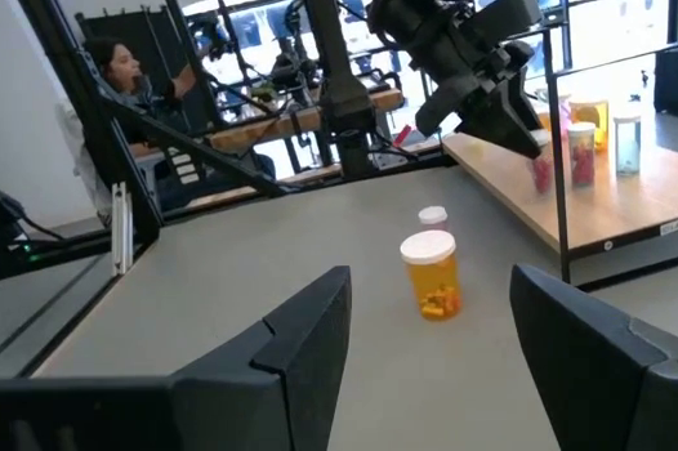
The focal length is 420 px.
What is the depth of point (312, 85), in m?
1.843
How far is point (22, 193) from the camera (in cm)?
344.6
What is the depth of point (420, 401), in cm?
27.8
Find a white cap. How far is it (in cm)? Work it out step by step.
Position in the image: (427, 246)
Opposite edges: (400, 248), (454, 248)
Apparent span = 454 − 400 = 54 px
Physical span ≈ 4.5 cm
Distance from the camera = focal length × physical span / apparent span = 420 × 4.5 / 54 = 35.0 cm
